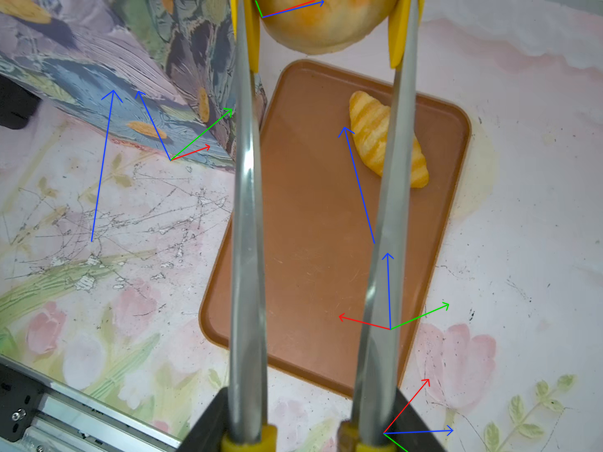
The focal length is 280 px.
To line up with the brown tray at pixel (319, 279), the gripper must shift right.
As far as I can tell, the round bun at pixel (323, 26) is 9.3 cm from the camera.
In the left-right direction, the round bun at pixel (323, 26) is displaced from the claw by 0.5 cm right.
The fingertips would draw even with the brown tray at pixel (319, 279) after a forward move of 24.4 cm.
